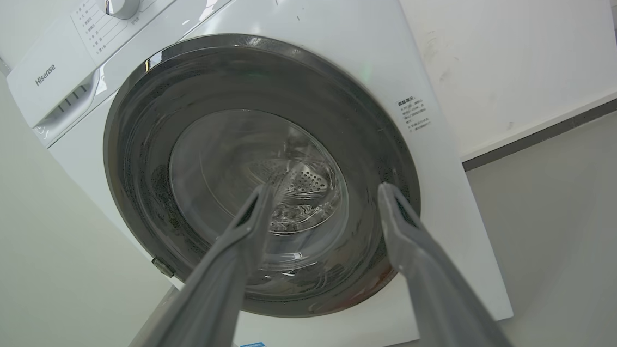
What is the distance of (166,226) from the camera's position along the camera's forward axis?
0.489m

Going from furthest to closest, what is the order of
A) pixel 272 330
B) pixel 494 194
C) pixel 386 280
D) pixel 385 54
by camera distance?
1. pixel 494 194
2. pixel 272 330
3. pixel 386 280
4. pixel 385 54

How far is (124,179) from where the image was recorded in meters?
0.437

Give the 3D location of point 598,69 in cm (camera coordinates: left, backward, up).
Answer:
(-91.6, -77.1, 33.0)

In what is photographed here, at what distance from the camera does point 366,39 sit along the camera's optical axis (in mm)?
322

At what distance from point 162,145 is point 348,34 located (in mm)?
314

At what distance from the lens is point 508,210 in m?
0.740

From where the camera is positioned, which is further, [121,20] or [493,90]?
[493,90]

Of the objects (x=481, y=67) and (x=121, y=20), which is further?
(x=481, y=67)

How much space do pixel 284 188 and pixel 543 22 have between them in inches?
36.13

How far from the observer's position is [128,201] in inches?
17.99

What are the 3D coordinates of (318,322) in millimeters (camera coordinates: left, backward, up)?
(-22, -581, -326)

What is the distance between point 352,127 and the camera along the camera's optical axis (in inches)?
13.13

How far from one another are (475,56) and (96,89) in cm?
97.4

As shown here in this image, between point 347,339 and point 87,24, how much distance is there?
0.759m

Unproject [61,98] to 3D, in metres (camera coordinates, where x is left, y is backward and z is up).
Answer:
(0.416, -0.457, 0.127)

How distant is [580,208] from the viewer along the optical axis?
618 millimetres

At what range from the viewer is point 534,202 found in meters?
0.712

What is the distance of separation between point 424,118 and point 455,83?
2.134 ft

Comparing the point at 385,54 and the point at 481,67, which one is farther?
the point at 481,67

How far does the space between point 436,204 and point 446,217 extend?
31 mm

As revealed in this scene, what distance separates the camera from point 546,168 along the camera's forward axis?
0.791 m

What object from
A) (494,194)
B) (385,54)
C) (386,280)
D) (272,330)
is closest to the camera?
(385,54)
